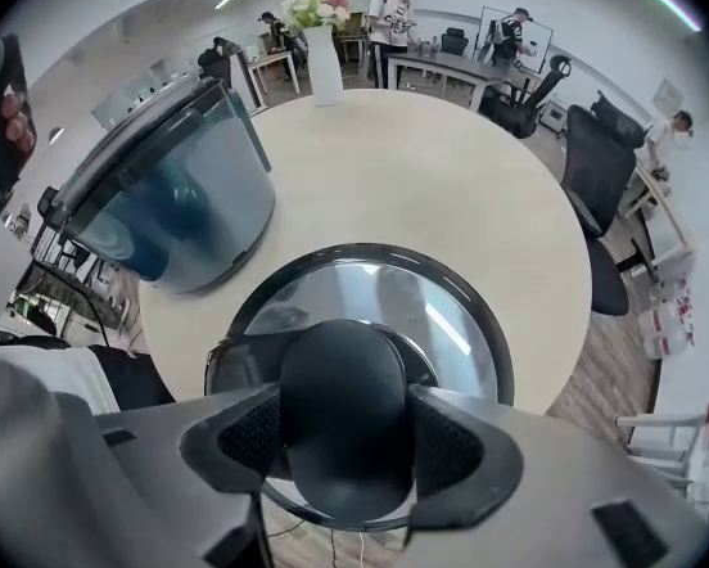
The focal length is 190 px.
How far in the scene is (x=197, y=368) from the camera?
8.13 inches

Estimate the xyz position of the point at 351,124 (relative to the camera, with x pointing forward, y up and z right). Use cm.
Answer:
(41.1, 40.4, -0.6)

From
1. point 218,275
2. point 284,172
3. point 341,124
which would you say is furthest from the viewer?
point 341,124

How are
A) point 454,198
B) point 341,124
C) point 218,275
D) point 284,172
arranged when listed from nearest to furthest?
1. point 218,275
2. point 454,198
3. point 284,172
4. point 341,124

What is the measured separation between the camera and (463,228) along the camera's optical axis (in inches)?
10.38

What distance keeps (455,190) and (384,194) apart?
0.411 feet

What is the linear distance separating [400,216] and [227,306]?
0.280 meters

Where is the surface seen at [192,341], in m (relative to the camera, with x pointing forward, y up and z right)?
(0.221, -0.081, -0.234)

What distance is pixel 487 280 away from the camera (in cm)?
22.9

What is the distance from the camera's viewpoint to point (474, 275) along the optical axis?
233 millimetres

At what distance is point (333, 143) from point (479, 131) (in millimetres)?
399

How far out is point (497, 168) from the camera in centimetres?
32.6

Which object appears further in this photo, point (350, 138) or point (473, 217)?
point (350, 138)

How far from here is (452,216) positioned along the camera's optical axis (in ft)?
0.897

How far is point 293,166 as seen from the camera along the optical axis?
34.8 centimetres

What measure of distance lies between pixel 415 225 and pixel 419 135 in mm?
286

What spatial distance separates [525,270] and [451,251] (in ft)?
0.400

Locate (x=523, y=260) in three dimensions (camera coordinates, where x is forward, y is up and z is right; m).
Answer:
(0.238, 0.038, 0.253)

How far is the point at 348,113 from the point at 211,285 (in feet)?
1.802

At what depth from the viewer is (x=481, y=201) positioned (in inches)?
11.26

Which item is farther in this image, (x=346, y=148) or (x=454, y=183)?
(x=346, y=148)

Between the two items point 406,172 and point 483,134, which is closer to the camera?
point 406,172

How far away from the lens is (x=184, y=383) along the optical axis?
7.80 inches
